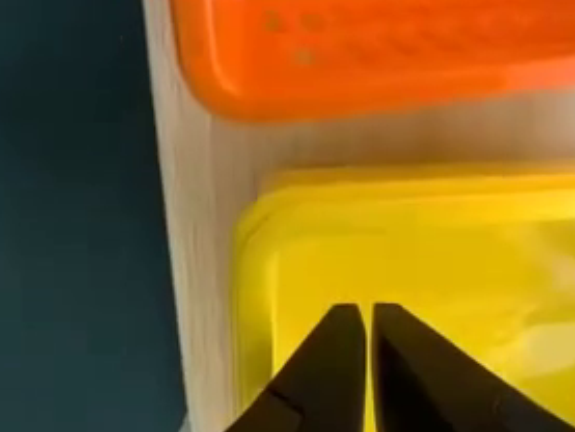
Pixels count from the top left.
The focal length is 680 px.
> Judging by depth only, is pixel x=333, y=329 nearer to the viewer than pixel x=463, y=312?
yes
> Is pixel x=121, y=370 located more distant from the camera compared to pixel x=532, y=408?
yes
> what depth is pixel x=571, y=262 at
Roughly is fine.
19 cm
